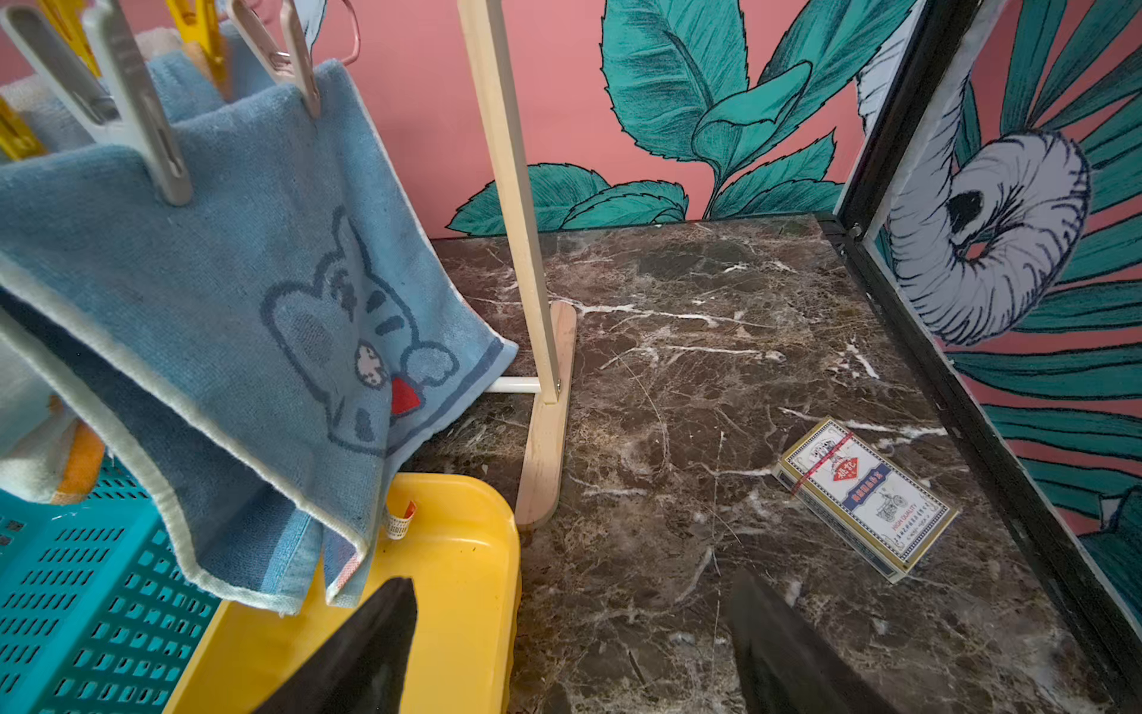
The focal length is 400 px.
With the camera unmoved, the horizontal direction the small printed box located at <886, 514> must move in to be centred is left.
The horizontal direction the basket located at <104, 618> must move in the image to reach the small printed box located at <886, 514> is right.
